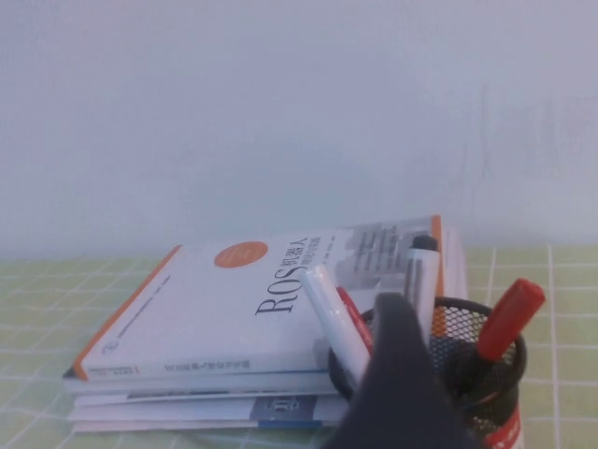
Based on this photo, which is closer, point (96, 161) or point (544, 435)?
point (544, 435)

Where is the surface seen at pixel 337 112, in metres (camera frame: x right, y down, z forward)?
(0.047, -0.121, 0.577)

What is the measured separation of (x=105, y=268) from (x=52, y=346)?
181 millimetres

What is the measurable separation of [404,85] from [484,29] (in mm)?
84

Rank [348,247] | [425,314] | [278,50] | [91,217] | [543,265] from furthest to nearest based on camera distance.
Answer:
1. [91,217]
2. [278,50]
3. [543,265]
4. [348,247]
5. [425,314]

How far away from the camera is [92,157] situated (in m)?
0.722

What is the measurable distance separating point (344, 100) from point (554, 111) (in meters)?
0.193

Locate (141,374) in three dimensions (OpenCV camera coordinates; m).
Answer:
(-0.107, 0.103, 0.406)

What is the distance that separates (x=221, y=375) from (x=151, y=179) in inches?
14.74

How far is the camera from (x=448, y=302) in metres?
0.309

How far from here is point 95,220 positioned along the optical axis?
77.0 cm

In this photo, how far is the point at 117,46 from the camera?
0.634m

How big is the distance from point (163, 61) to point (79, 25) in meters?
0.109

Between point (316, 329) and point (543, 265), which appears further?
point (543, 265)

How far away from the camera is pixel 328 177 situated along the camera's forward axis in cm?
61.3

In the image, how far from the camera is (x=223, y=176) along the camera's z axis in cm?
66.1

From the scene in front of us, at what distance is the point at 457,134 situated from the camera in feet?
1.783

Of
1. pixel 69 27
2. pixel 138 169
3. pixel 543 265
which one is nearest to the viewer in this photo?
pixel 543 265

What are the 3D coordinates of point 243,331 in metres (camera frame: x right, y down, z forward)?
(-0.034, 0.072, 0.401)

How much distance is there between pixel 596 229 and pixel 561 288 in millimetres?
88

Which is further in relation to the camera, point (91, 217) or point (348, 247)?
point (91, 217)

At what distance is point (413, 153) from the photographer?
56.8cm

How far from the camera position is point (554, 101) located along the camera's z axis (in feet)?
1.640
